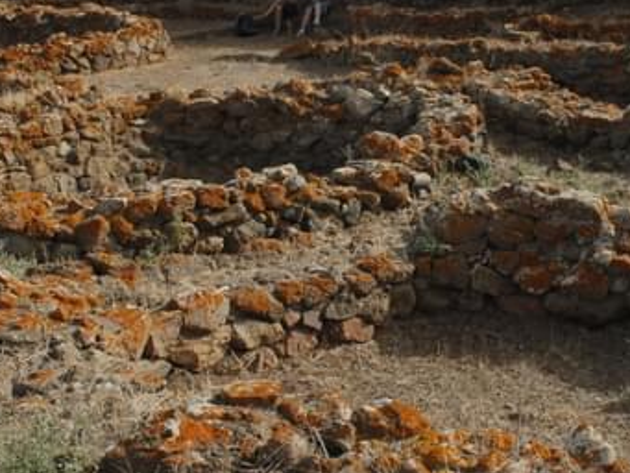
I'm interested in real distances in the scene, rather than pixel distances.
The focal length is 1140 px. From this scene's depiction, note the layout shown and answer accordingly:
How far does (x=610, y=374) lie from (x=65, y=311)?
3.07 m

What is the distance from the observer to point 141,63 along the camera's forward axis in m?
16.8

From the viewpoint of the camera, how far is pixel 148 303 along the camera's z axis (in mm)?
6903

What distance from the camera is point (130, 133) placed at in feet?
37.5

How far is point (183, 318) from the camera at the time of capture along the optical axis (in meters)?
6.38

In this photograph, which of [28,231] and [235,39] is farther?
[235,39]

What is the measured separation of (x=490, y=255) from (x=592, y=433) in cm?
272

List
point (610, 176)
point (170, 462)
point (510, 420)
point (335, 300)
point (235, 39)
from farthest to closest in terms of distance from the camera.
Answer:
1. point (235, 39)
2. point (610, 176)
3. point (335, 300)
4. point (510, 420)
5. point (170, 462)

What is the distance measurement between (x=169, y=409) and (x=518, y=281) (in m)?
2.98

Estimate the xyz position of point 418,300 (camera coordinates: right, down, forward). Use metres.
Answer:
(0.67, 0.41, 7.30)

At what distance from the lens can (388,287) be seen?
281 inches

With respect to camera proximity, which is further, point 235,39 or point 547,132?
point 235,39

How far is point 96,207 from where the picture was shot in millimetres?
8004

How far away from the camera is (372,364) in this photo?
6669 millimetres

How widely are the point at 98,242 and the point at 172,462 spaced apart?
136 inches

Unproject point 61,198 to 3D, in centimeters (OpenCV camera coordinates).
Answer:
(-189, -29, 870)

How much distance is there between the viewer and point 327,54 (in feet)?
52.4

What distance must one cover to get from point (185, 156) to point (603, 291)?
5.67 meters

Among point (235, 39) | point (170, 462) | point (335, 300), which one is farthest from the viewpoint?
point (235, 39)

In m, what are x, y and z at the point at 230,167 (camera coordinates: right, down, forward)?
(-0.83, -0.69, 11.29)

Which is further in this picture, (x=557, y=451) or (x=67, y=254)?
(x=67, y=254)

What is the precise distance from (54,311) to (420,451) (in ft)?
8.58

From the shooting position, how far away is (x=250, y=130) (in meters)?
11.4
